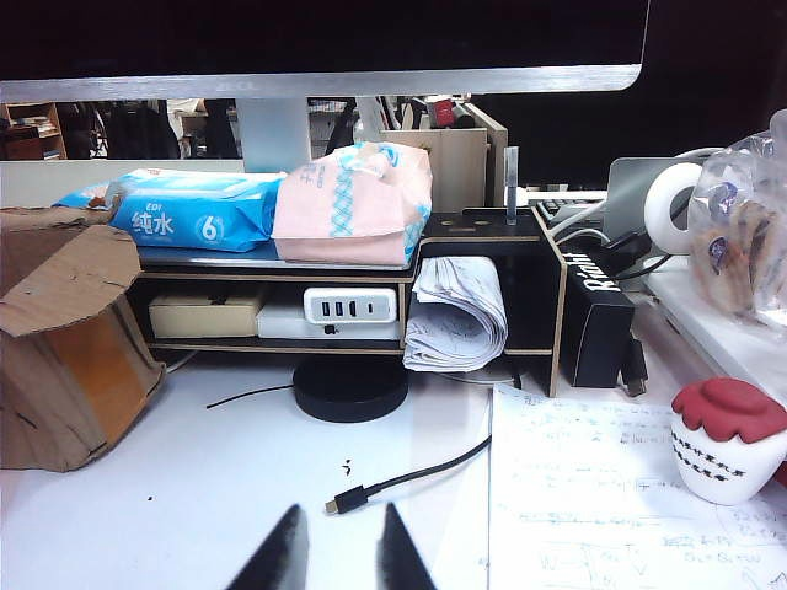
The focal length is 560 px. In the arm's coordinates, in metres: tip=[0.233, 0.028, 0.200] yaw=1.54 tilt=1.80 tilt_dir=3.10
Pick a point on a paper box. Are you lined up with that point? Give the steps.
Paper box: pixel (80, 375)
Where the gripper would land, going straight down: below the image
Offset right in the image ≈ -0.210 m
Offset up in the image ≈ 0.256 m
Image right, in the arm's axes = (cos(yaw), sin(yaw)) = (cos(1.54), sin(1.54)) = (0.031, 1.000)
Image up, in the arm's axes = (-sin(yaw), cos(yaw)) = (-1.000, 0.031)
Move = offset right × image right + offset up × image up = -0.210 × (0.031, 1.000) + 0.256 × (-1.000, 0.031) = (-0.263, -0.202) m
New position = tip + move = (0.233, 0.028) + (-0.263, -0.202) = (-0.030, -0.174) m
Length of the move = √((-0.263)² + (-0.202)²) = 0.332 m
Lined up (within 0.02 m)? 0.332 ≥ 0.02, so no
